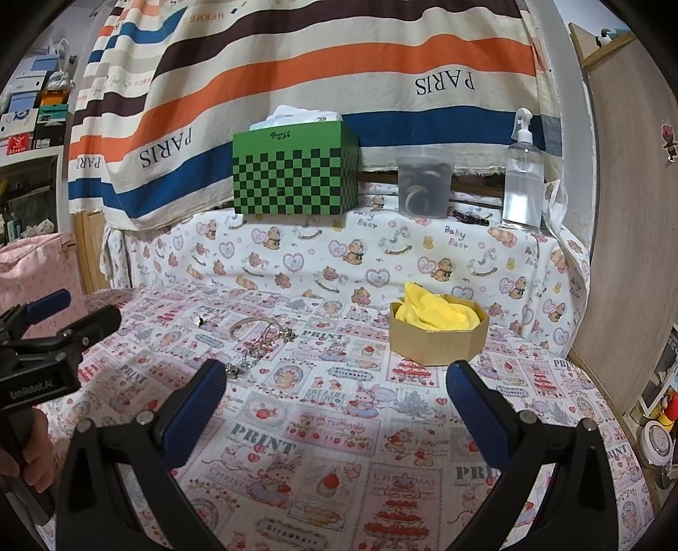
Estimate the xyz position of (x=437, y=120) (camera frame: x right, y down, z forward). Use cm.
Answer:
(16.8, -27.8, 34.7)

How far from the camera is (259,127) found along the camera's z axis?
1.143 feet

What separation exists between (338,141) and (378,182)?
0.162 metres

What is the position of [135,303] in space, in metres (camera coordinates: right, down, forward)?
(-0.392, 0.033, 0.393)

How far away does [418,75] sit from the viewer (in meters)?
0.331

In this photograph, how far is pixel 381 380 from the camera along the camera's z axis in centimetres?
23.9

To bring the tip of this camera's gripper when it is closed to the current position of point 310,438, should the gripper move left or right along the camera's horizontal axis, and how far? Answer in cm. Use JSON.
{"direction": "left", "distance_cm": 2.2}

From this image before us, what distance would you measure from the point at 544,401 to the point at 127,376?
18.05 inches

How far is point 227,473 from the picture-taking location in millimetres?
136

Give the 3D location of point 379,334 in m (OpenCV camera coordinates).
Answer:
(0.055, 0.062, 0.330)

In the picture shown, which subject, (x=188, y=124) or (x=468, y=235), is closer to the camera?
(x=468, y=235)

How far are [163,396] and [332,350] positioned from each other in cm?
19.1

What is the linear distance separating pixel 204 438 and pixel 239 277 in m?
0.329

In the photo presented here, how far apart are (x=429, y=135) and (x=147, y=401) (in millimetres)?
539

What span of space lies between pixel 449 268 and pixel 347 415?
0.255 m

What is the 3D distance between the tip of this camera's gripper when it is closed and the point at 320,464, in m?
0.094

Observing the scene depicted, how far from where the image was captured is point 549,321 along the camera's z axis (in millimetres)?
325

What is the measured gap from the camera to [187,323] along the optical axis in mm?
320

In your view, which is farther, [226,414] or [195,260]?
[195,260]

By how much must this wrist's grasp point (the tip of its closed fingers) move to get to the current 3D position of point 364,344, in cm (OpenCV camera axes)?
(3.1, 3.2, 17.3)

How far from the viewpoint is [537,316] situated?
32.8 centimetres

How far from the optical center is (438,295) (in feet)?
1.139

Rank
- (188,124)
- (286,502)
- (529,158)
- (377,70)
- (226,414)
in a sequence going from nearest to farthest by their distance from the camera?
(286,502), (226,414), (529,158), (377,70), (188,124)

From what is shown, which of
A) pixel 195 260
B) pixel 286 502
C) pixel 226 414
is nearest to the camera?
pixel 286 502

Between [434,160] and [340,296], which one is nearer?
[434,160]

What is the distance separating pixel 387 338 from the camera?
0.323 meters

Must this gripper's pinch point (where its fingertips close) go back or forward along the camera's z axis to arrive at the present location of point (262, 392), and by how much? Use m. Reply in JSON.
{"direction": "forward", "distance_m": 0.087}
